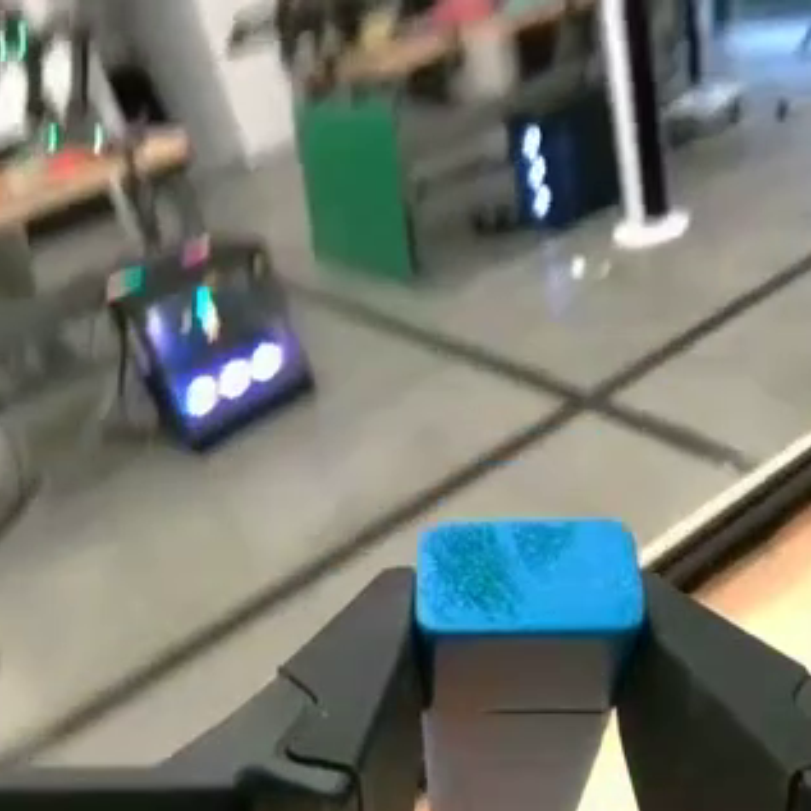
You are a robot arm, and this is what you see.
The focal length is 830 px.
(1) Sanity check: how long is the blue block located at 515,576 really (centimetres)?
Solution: 2.5cm
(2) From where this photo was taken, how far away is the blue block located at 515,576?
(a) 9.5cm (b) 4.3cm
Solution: a
